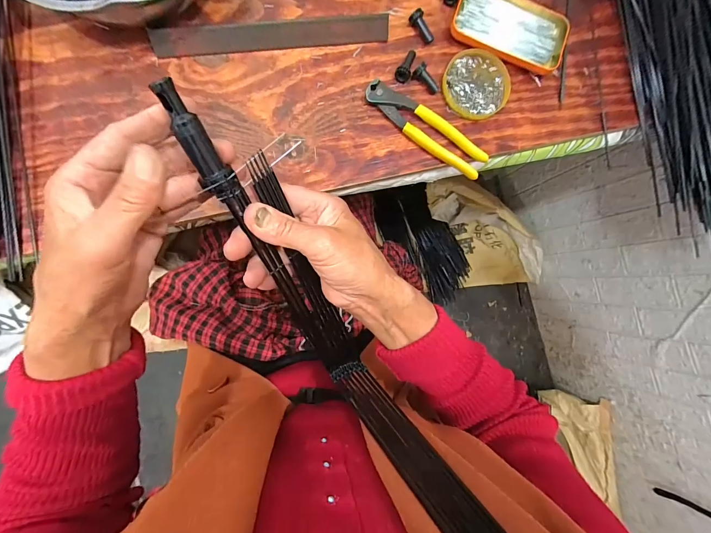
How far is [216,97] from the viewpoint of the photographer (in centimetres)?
36.9

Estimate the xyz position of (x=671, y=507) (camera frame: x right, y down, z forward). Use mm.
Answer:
(822, 627, 846)

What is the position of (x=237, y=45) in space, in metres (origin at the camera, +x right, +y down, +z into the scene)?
(-0.135, -0.255, 0.374)

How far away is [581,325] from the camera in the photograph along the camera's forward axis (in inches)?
39.72

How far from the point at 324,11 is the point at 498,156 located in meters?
0.28

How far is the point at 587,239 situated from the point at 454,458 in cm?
96.3

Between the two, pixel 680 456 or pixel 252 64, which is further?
pixel 680 456

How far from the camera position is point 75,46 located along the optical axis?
354mm

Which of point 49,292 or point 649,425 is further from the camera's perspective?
point 649,425

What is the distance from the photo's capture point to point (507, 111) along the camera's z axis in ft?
1.36

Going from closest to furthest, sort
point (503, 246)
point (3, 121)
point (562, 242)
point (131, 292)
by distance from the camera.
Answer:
point (131, 292)
point (3, 121)
point (562, 242)
point (503, 246)

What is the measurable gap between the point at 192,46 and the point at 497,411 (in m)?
0.49

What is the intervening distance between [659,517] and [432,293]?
85.9 cm

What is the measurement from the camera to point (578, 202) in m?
0.93

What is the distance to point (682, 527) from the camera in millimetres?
830

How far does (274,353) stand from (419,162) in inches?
13.22

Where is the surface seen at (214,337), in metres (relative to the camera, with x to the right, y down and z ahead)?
(-0.205, 0.103, 0.472)

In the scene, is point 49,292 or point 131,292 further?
point 131,292

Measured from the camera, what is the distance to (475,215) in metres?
1.13

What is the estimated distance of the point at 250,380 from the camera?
410 millimetres

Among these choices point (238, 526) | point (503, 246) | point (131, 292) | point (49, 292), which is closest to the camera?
point (238, 526)

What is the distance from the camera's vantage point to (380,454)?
0.776ft

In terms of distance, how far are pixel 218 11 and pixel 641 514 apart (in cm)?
153.6
